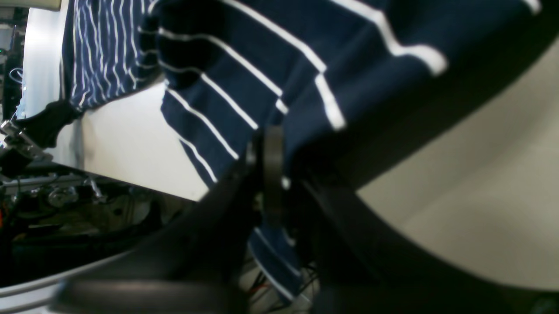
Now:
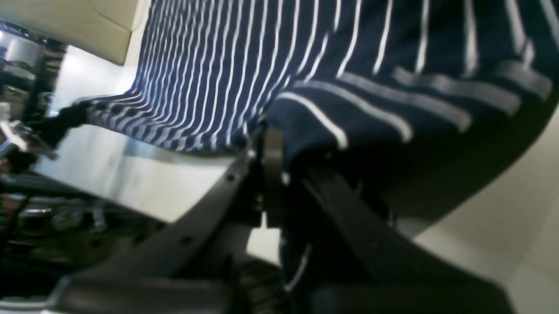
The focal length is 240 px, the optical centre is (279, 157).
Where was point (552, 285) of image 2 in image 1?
out of view
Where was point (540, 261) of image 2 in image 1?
out of view
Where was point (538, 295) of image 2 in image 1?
out of view
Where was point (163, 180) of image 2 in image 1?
[115, 134]
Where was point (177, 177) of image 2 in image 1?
[126, 127]
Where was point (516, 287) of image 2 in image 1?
out of view
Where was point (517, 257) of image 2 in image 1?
out of view
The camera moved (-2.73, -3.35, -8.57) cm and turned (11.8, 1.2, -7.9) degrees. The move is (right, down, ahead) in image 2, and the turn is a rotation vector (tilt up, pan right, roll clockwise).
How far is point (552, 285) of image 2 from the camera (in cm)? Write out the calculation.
In image 1: out of view, so can't triangulate
Estimated depth ~ 12.9 cm
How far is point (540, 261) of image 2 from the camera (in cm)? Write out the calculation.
In image 1: out of view, so can't triangulate
Estimated depth ~ 13.3 cm
